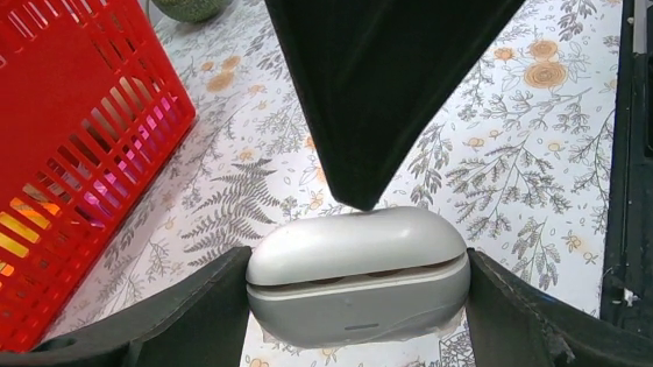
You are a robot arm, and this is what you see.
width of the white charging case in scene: 37 millimetres
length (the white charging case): 63 millimetres
